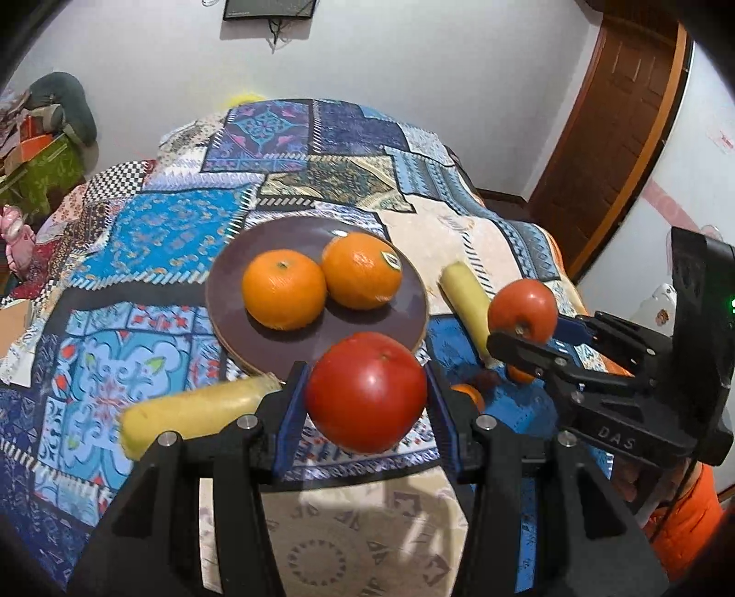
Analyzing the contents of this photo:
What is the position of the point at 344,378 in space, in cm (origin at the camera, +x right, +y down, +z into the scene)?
(-0.8, 2.7, 8.9)

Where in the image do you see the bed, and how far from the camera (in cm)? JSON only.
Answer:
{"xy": [137, 229], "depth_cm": 25.9}

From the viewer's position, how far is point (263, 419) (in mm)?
77

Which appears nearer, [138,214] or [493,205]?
[138,214]

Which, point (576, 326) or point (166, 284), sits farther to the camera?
point (166, 284)

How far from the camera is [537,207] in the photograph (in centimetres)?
190.5

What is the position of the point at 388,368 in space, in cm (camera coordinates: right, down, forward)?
(0.6, 2.4, 9.2)

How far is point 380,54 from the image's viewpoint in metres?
1.02

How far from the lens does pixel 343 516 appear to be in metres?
0.12

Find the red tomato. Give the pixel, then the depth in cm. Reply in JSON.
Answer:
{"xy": [366, 392], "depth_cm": 8.6}

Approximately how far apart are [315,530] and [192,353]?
0.498ft

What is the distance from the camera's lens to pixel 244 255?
245mm

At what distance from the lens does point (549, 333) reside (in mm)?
146

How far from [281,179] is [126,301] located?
32.5 centimetres

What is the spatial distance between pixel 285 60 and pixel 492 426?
148.5cm

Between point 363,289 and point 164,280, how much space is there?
192mm

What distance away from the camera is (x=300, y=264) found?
8.03 inches

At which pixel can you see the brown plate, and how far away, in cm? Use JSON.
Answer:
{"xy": [257, 331], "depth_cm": 20.7}

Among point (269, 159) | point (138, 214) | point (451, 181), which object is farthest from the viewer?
point (451, 181)

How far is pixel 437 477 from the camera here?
0.508 feet
